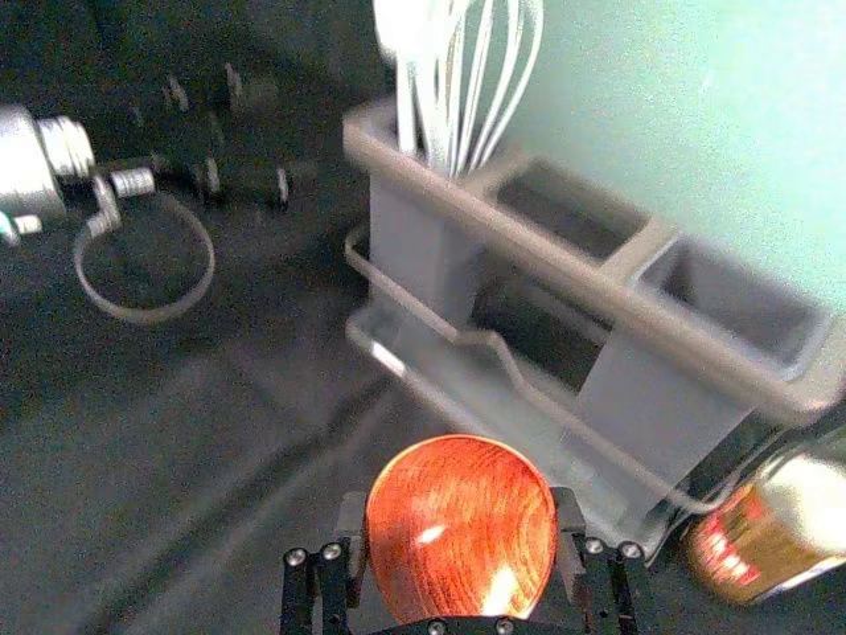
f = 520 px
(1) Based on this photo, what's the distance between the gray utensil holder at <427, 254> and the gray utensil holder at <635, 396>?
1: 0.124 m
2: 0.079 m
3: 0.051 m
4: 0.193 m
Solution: 1
